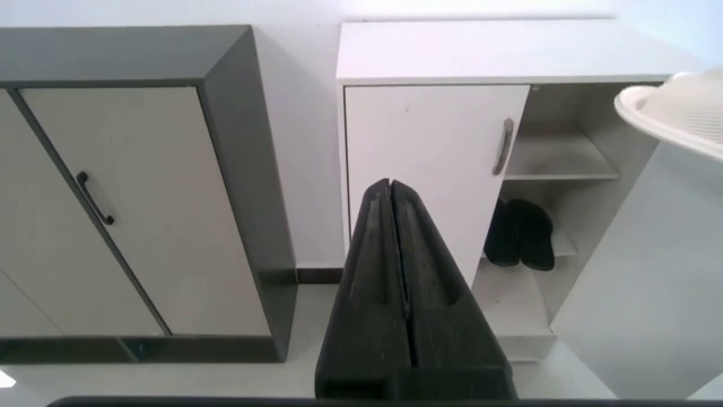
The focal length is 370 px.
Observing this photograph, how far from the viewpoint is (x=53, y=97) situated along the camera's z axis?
1.441 ft

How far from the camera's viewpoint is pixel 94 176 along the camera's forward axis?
51.2cm

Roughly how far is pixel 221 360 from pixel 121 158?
549 millimetres

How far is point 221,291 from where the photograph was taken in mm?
675

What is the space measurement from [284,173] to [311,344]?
1.351 ft

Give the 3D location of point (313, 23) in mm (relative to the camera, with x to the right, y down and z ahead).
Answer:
(-75, -298, 610)

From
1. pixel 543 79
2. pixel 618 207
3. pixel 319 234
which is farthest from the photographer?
pixel 319 234

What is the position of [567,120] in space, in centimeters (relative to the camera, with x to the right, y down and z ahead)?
(38.9, -16.3, 70.4)

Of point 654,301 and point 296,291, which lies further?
point 296,291

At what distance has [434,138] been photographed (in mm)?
474

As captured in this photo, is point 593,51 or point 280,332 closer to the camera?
point 593,51

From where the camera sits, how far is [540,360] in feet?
2.78

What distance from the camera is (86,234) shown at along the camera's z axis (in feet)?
1.91

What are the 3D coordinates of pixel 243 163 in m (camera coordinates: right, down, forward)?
(-0.174, -0.066, 0.563)

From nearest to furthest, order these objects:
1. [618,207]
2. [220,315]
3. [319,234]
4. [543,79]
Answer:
[543,79], [618,207], [220,315], [319,234]

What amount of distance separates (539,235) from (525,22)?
1.213 ft

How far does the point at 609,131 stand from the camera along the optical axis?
0.60 metres

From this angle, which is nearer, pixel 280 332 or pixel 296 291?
pixel 280 332

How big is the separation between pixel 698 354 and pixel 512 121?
44.4cm

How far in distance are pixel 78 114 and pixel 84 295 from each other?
39.7cm

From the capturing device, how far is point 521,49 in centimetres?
49.5

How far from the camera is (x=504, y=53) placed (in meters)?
0.48

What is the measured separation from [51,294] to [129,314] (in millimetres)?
134
